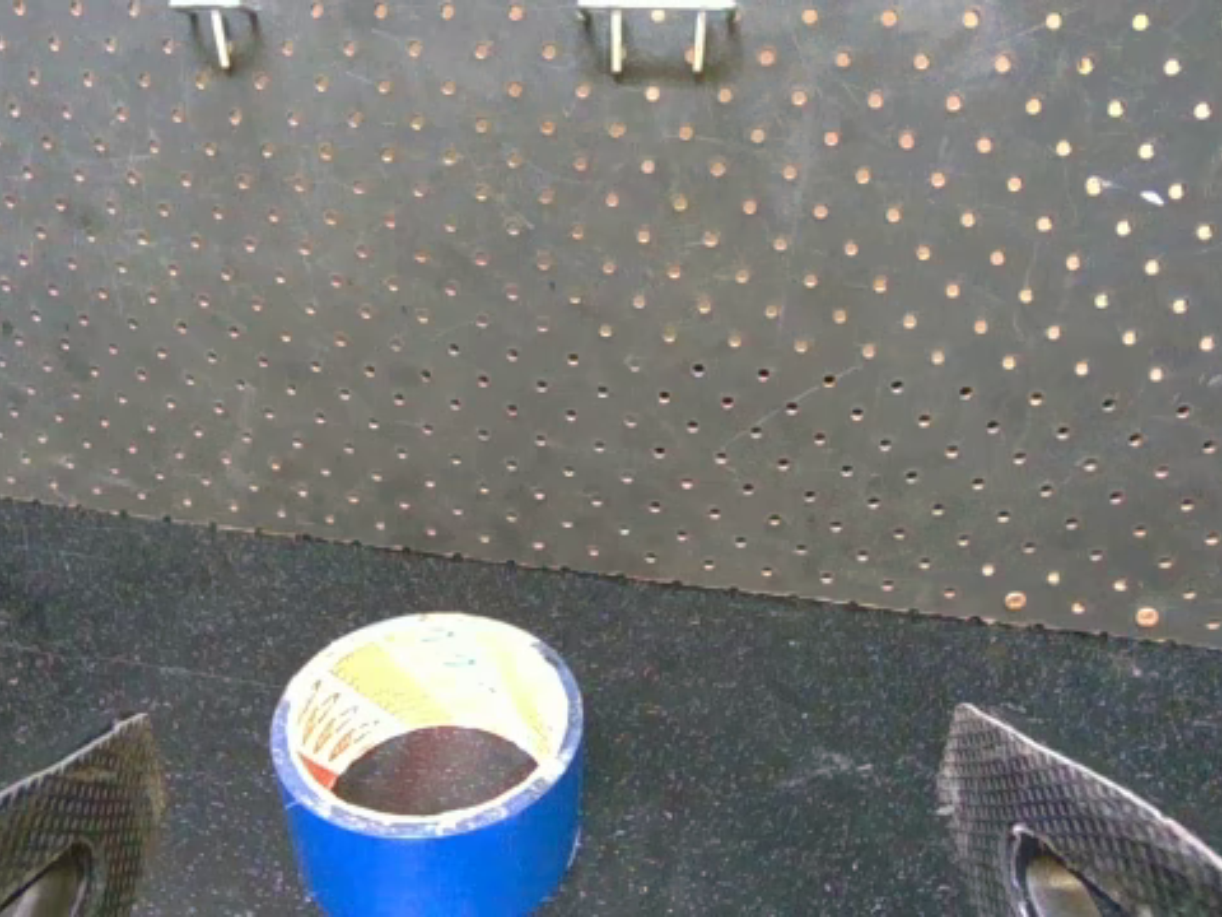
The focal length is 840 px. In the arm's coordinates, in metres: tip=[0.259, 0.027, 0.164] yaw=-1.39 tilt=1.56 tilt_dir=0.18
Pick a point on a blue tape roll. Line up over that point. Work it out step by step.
Blue tape roll: at (469, 862)
Going straight down, the gripper lands: below the image
Gap right in the image ≈ -0.021 m
Gap up in the image ≈ 0.072 m
Image right, in the arm's axes = (cos(yaw), sin(yaw)) = (cos(-1.39), sin(-1.39)) = (0.180, -0.984)
Image up, in the arm's axes = (-sin(yaw), cos(yaw)) = (0.984, 0.180)
Move = gap right × image right + gap up × image up = -0.021 × (0.180, -0.984) + 0.072 × (0.984, 0.180) = (0.067, 0.034) m
New position = tip + move = (0.259, 0.027) + (0.067, 0.034) = (0.326, 0.061) m
Distance to move = √(0.067² + 0.034²) = 0.075 m
Lined up to begin with (within 0.02 m)? 0.075 ≥ 0.02, so no
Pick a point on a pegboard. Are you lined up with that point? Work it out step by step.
Pegboard: at (859, 319)
Going straight down, the gripper lands: below the image
Gap right in the image ≈ 0.112 m
Gap up in the image ≈ 0.237 m
Image right, in the arm's axes = (cos(yaw), sin(yaw)) = (cos(-1.39), sin(-1.39)) = (0.180, -0.984)
Image up, in the arm's axes = (-sin(yaw), cos(yaw)) = (0.984, 0.180)
Move = gap right × image right + gap up × image up = 0.112 × (0.180, -0.984) + 0.237 × (0.984, 0.180) = (0.253, -0.068) m
New position = tip + move = (0.259, 0.027) + (0.253, -0.068) = (0.512, -0.041) m
Distance to move = √(0.253² + (-0.068)²) = 0.262 m
Lined up (within 0.02 m)? 0.262 ≥ 0.02, so no
